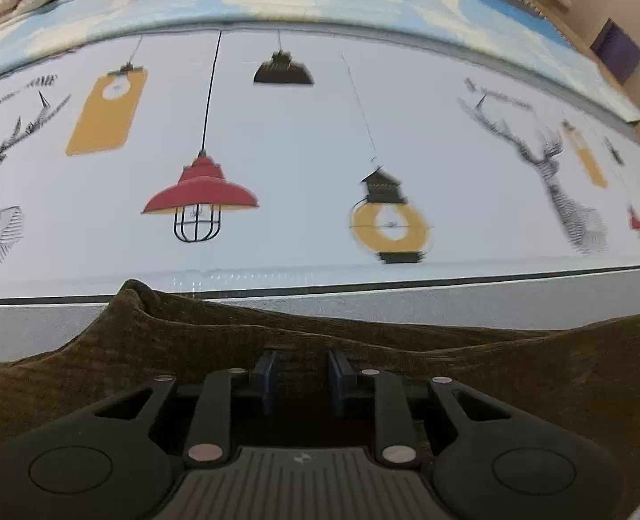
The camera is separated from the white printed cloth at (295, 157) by 245 millimeters.
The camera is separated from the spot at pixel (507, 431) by 61 millimeters.
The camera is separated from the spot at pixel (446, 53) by 378 millimeters.
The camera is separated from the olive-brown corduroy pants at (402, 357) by 152 millimeters.
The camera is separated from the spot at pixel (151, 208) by 206 millimeters.
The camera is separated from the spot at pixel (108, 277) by 181 millimeters.
